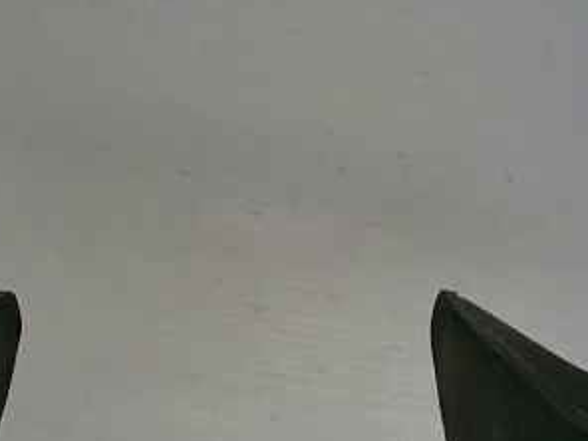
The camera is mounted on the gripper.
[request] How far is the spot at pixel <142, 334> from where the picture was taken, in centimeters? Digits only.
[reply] 36.4
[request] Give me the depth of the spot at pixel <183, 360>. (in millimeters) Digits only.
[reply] 361
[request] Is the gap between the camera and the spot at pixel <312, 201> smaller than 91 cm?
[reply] yes
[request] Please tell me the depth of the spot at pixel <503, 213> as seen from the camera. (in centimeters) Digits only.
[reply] 38.4
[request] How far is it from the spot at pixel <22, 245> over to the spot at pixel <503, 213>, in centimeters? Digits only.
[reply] 23.5
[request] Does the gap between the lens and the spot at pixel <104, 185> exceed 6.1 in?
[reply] yes
